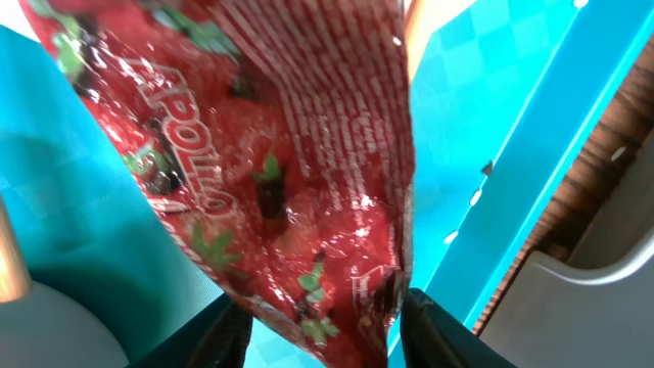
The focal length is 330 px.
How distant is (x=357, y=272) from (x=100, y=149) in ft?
0.281

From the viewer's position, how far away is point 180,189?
0.068 metres

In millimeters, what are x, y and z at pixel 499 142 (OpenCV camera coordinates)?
(62, -15, 120)

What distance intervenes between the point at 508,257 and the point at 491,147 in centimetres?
4.0

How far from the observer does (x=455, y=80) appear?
0.362 ft

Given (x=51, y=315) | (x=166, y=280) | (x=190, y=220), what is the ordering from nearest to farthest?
1. (x=190, y=220)
2. (x=51, y=315)
3. (x=166, y=280)

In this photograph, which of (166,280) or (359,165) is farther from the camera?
(166,280)

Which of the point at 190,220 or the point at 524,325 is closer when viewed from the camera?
the point at 190,220

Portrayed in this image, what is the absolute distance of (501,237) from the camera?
0.118 meters

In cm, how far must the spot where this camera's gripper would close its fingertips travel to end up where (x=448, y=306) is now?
5.9

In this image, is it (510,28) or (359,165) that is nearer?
(359,165)

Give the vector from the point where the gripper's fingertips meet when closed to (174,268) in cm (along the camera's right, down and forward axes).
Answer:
(-5.2, -0.5, 1.9)

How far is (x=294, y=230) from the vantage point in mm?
73

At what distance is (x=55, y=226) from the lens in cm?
10.5

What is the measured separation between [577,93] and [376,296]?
9.6cm

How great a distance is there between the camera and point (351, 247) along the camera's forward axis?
0.243 ft

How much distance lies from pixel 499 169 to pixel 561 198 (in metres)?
0.035

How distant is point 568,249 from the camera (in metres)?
0.141

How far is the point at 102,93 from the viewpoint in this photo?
0.207ft

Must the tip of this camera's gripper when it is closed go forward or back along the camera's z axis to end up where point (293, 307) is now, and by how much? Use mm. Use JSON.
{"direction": "back", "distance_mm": 20}

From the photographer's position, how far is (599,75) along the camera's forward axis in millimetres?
105

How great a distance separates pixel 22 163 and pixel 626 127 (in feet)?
0.688

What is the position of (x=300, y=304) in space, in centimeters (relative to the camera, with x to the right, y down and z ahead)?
(-0.6, 2.7, 7.5)

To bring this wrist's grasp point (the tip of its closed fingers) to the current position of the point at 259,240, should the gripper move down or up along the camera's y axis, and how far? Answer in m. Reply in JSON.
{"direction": "up", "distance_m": 0.022}

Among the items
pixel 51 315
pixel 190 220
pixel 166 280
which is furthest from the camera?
pixel 166 280

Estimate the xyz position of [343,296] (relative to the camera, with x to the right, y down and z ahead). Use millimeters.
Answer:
(4, 26, 76)

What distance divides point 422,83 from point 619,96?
3.13 inches
